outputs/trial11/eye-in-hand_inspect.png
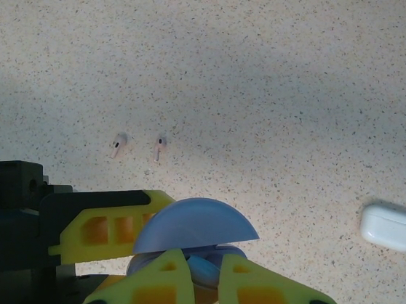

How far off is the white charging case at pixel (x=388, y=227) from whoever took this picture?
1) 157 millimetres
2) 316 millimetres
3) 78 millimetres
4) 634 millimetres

2) 316 millimetres

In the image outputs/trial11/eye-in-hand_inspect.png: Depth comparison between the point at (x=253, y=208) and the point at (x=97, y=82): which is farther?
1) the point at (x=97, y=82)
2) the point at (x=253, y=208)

1) the point at (x=97, y=82)

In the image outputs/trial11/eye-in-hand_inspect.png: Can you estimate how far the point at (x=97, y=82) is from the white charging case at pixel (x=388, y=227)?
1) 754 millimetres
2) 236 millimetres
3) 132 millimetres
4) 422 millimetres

4) 422 millimetres

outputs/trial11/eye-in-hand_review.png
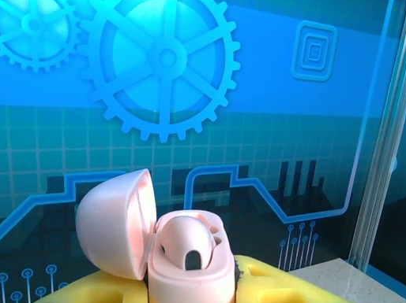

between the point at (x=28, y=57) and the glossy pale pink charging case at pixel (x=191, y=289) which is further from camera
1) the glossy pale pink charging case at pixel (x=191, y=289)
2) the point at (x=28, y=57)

2) the point at (x=28, y=57)

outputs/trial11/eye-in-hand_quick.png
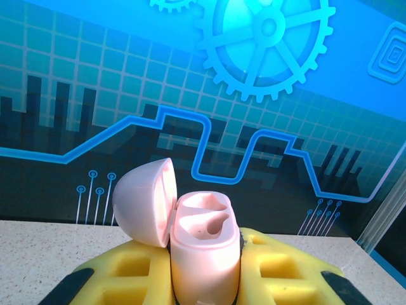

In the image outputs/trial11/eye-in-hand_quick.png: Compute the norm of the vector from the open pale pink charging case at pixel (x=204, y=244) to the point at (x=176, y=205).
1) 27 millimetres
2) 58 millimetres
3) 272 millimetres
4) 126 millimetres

1) 27 millimetres

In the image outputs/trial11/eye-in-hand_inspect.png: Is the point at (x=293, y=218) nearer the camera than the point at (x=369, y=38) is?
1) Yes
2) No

1) Yes

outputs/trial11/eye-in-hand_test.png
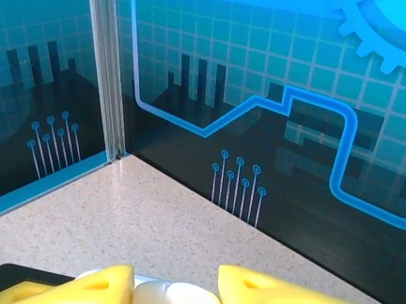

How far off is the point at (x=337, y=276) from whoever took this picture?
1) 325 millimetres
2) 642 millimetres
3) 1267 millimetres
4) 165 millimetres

2) 642 millimetres

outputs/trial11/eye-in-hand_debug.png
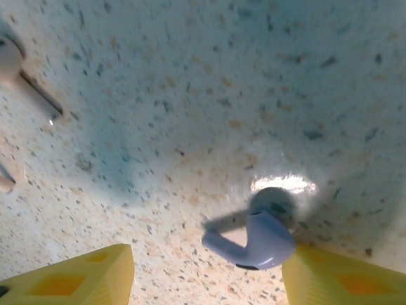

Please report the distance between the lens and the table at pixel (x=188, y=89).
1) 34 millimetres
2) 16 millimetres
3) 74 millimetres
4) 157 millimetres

3) 74 millimetres

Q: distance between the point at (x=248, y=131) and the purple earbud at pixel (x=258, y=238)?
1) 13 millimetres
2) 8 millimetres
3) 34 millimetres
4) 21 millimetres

3) 34 millimetres

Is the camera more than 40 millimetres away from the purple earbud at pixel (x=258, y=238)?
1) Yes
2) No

1) Yes

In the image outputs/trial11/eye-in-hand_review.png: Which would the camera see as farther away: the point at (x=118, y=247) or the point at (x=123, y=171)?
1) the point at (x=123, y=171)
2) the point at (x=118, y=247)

1) the point at (x=123, y=171)

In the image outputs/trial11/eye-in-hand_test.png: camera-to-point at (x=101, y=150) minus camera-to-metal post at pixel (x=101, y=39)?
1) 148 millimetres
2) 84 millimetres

1) 148 millimetres

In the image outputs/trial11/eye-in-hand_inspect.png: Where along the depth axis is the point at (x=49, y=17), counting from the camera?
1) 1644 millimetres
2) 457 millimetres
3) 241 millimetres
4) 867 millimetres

2) 457 millimetres

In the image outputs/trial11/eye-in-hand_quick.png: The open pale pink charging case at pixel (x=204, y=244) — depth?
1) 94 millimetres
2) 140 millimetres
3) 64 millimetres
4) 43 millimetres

3) 64 millimetres

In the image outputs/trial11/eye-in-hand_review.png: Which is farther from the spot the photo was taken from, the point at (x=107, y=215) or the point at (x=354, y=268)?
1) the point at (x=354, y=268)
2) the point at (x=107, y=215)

1) the point at (x=354, y=268)

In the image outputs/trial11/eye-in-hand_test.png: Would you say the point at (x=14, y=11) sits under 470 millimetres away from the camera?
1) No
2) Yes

1) No

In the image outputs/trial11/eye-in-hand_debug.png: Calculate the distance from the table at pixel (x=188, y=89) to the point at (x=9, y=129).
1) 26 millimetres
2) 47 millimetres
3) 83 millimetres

3) 83 millimetres

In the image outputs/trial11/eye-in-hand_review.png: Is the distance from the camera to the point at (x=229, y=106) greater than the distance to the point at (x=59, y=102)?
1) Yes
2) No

1) Yes

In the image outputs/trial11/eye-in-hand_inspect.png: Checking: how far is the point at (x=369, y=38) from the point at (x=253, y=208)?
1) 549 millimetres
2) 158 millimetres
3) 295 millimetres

3) 295 millimetres

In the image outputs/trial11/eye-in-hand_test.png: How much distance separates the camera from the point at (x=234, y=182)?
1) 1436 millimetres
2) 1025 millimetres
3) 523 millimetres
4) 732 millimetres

4) 732 millimetres

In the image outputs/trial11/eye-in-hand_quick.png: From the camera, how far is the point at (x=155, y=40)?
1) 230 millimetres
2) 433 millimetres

2) 433 millimetres

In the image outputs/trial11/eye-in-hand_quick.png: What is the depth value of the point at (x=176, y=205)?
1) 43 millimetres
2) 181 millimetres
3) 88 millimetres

3) 88 millimetres

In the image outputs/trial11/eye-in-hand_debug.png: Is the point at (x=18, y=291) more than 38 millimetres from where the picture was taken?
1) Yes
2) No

1) Yes

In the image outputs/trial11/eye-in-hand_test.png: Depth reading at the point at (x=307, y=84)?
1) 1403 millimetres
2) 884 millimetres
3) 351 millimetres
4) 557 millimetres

4) 557 millimetres

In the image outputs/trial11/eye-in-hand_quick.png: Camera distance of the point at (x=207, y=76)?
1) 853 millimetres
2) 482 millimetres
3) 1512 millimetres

2) 482 millimetres

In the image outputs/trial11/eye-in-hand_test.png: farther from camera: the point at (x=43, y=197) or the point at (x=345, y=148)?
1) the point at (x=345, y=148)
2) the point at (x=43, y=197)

2) the point at (x=43, y=197)

